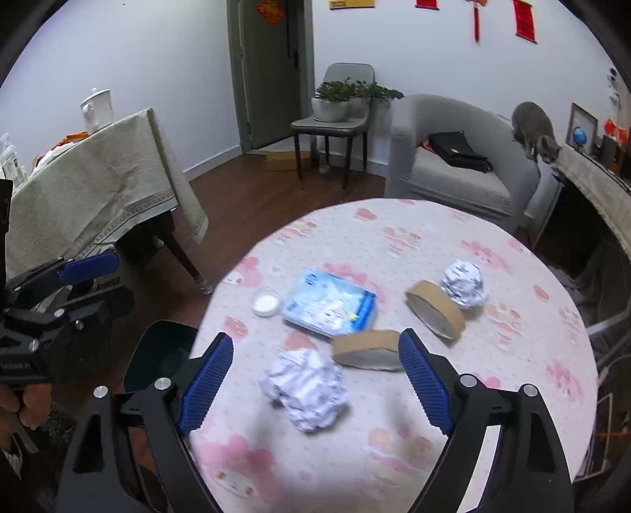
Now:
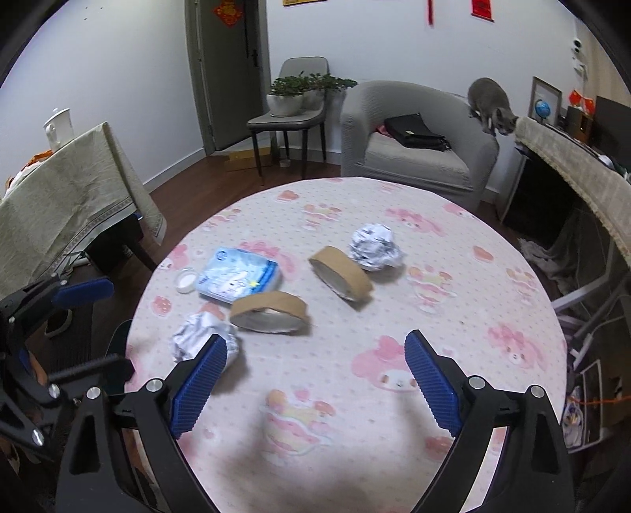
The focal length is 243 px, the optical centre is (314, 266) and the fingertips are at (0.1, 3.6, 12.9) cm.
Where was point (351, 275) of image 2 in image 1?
[451, 314]
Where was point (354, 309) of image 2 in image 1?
[446, 346]
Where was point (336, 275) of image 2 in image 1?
[437, 313]
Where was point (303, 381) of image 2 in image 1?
[404, 418]
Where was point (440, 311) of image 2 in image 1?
[512, 349]
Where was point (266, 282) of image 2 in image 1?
[366, 315]
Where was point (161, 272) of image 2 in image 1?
[229, 288]
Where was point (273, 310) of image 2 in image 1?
[386, 350]
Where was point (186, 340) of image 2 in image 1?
[290, 382]
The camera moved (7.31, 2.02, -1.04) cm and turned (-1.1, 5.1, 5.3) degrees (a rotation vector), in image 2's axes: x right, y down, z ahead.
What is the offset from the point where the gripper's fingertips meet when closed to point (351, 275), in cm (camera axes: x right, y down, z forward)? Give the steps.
Match in image 1: (451, 314)
Lens distortion: too large to triangulate
Depth by eye ≈ 20.2 cm
Right of the camera = (x − centre x) × depth ÷ focal length = (351 − 314) × 20.2 ÷ 243 = 3.1 cm
Down from the camera = (y − centre y) × depth ÷ focal length = (275 − 266) × 20.2 ÷ 243 = 0.7 cm
Offset = (right, down, depth) − fingertips = (3.1, 0.7, 20.2) − (0.1, 3.6, 12.9) = (3.0, -2.9, 7.3) cm
Between the fingers? no
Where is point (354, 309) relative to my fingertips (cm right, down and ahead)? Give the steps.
Match in image 1: (446, 346)
Lens distortion: too large to triangulate
Depth by eye ≈ 20.9 cm
Right of the camera = (x − centre x) × depth ÷ focal length = (354 − 314) × 20.9 ÷ 243 = 3.4 cm
Down from the camera = (y − centre y) × depth ÷ focal length = (309 − 266) × 20.9 ÷ 243 = 3.7 cm
Offset = (right, down, depth) − fingertips = (3.4, 3.7, 20.9) − (0.1, 3.6, 12.9) = (3.3, 0.1, 8.0) cm
Between the fingers? no
